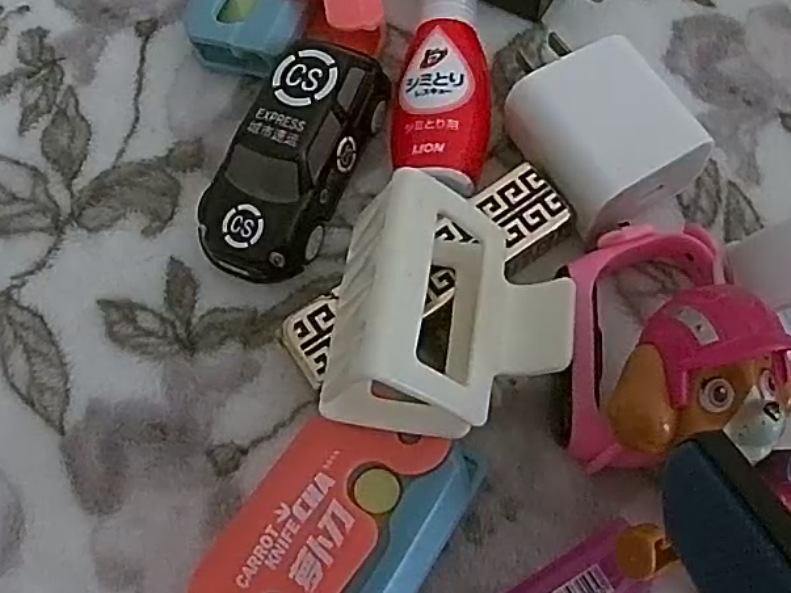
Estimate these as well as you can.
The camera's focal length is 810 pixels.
Which way should the black toy car slide to get closer to the centre of the photo, left or right?
right
To spot the black toy car near the end of an edge-to-edge sweep of the photo, should the sweep begin at the left or right edge?
right
